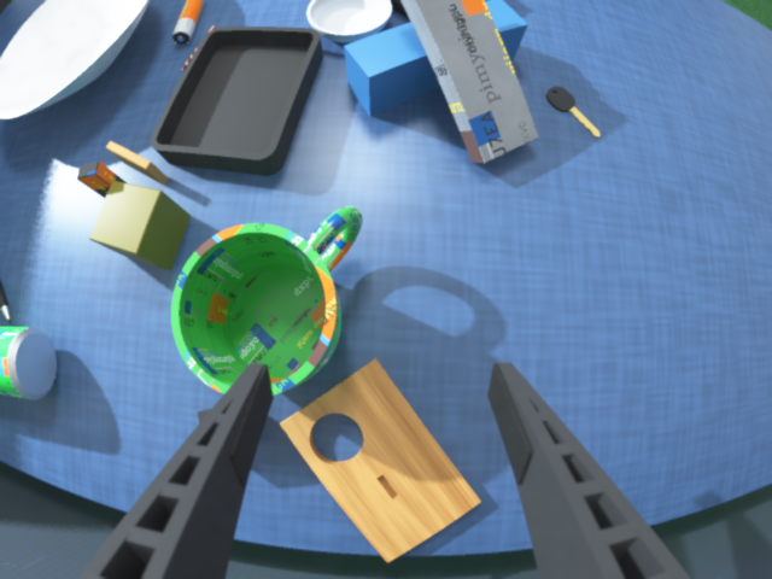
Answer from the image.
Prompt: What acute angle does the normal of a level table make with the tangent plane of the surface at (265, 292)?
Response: 90°

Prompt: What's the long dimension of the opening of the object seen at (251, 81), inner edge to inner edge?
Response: 11.5cm

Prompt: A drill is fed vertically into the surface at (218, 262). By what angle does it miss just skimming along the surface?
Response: 2°

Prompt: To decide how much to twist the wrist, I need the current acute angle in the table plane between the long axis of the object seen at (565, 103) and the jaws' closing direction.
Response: 50°

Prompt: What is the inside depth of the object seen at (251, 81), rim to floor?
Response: 1.9cm

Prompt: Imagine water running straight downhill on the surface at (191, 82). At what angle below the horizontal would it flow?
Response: 87°

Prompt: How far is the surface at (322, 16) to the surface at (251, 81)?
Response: 9.0cm

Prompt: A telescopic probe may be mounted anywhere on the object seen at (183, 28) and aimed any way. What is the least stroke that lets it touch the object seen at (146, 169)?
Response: 12.1cm

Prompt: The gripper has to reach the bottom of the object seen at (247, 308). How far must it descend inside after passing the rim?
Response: 6.0cm

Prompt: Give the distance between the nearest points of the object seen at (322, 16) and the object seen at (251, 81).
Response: 0.4cm

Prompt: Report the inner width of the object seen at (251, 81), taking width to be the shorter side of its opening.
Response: 9.3cm

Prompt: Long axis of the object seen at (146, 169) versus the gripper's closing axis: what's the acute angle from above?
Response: 28°

